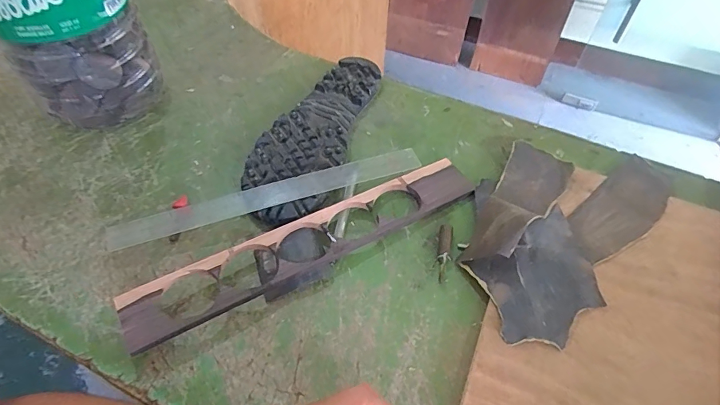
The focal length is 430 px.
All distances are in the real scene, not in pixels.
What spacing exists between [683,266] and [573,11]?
209.1 centimetres

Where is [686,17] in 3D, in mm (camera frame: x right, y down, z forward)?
(1529, -867, 2004)

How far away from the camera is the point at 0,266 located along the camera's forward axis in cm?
38.1

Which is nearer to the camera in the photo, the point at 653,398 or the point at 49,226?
the point at 653,398

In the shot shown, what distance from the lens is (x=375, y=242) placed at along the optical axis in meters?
0.412

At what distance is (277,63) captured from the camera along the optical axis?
1.934ft

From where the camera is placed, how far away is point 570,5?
2.112 m

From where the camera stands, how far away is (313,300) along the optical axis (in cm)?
37.4

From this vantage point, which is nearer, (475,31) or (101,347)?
(101,347)

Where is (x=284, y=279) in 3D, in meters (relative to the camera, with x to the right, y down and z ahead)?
(-0.065, 0.066, 0.364)

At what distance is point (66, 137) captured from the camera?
48.8 cm

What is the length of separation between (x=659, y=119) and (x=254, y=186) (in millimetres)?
2441

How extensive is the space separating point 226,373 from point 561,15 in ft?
7.841

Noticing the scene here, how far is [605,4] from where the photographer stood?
1.941 meters

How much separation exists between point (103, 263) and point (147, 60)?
0.805ft

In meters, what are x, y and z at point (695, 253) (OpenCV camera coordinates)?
(0.316, 0.048, 0.403)

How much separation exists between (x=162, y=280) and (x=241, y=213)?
0.095 m

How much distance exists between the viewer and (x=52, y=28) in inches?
15.13

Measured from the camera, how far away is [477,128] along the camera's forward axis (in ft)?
1.717

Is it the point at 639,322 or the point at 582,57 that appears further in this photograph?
the point at 582,57

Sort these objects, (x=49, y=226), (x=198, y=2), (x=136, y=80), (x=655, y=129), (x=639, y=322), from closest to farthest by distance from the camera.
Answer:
1. (x=639, y=322)
2. (x=49, y=226)
3. (x=136, y=80)
4. (x=198, y=2)
5. (x=655, y=129)

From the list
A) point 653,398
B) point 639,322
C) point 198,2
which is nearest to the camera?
point 653,398
